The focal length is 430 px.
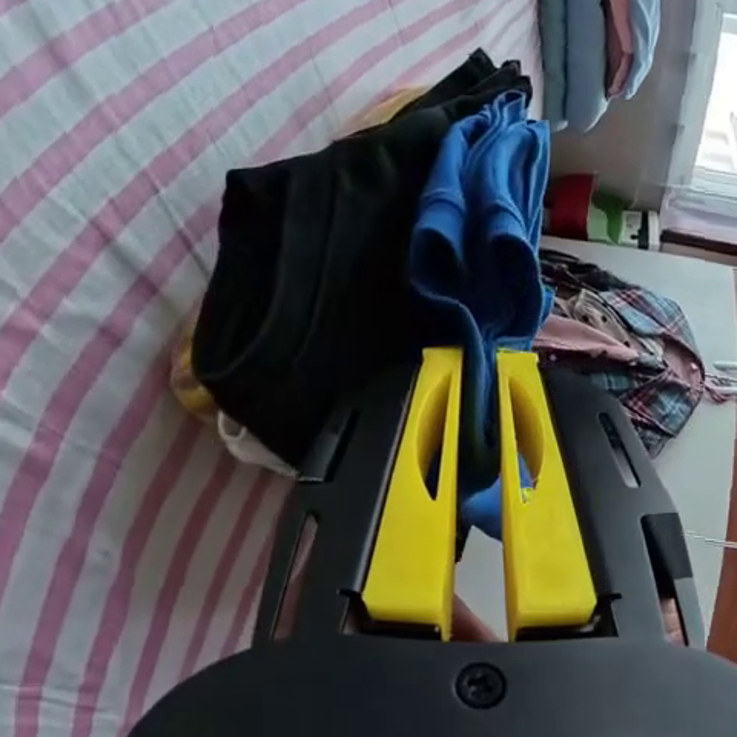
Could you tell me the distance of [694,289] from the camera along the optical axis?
1209 mm

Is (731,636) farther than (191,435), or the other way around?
(731,636)

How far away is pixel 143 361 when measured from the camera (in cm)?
23.7

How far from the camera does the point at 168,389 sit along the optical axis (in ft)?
0.84

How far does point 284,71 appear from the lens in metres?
0.27

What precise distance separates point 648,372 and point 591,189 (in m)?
0.94

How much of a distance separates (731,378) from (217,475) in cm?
141.1

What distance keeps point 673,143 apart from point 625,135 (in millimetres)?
188

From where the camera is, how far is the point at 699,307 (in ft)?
3.84

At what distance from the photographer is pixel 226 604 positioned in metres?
0.31

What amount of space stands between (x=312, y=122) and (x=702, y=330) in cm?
140.7

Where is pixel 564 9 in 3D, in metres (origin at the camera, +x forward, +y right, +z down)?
(0.623, 0.354, -0.731)

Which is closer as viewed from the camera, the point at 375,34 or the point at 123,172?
the point at 123,172

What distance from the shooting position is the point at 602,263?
1395 millimetres

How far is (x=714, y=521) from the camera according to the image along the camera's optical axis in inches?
33.99

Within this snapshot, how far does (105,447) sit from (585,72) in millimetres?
1050

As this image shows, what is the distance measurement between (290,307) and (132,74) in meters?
0.16

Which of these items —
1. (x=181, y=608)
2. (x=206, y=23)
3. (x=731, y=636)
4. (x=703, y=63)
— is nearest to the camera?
(x=206, y=23)

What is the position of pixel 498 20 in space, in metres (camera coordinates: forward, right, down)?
(0.516, 0.172, -0.541)

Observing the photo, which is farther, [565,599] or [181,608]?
[181,608]

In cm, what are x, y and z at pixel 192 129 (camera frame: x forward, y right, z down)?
(22.4, -10.9, -13.6)

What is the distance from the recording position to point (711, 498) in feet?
2.94

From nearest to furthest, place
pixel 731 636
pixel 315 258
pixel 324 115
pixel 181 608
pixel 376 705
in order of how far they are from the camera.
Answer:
pixel 376 705
pixel 315 258
pixel 181 608
pixel 324 115
pixel 731 636
